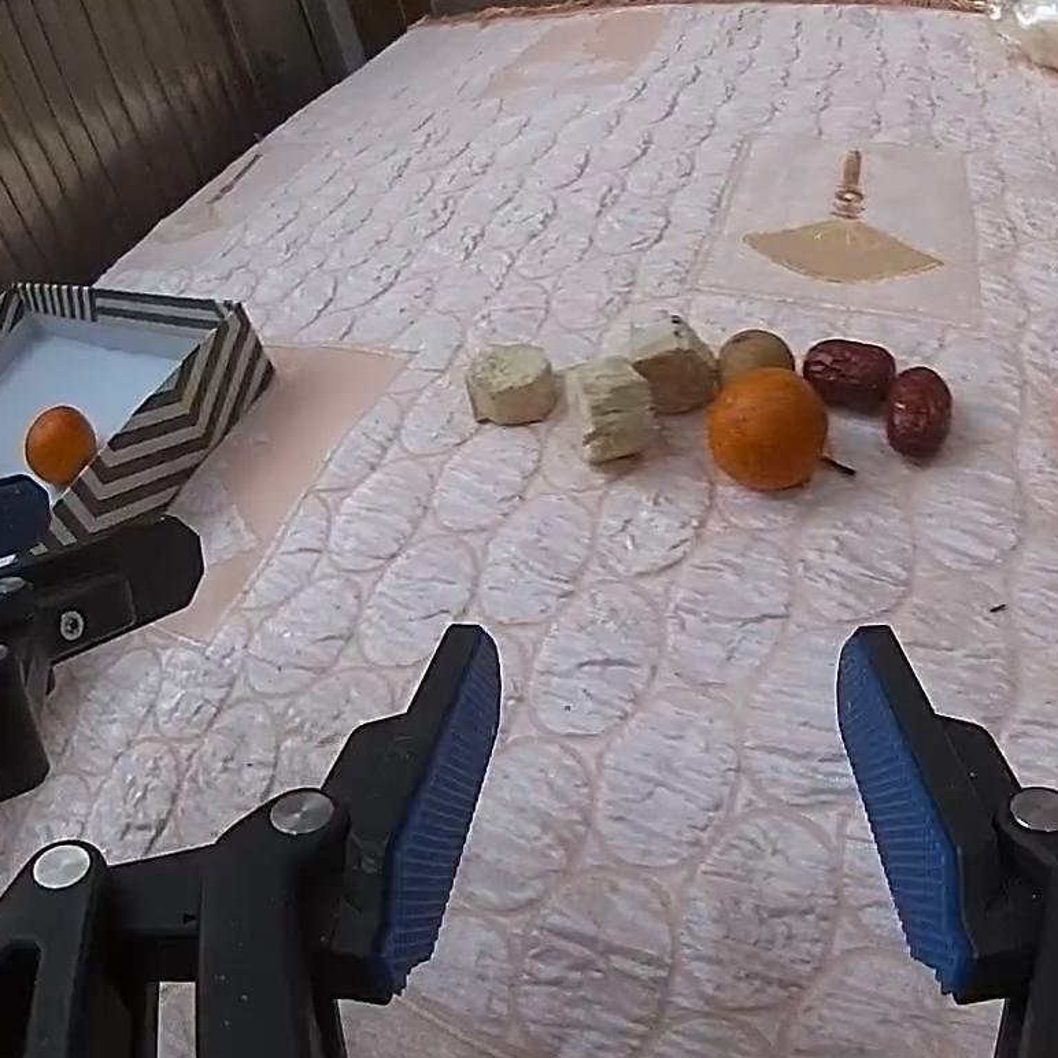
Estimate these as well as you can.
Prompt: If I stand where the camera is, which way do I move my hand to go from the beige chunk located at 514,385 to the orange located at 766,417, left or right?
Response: right

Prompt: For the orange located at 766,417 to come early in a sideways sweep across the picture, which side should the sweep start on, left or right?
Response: right

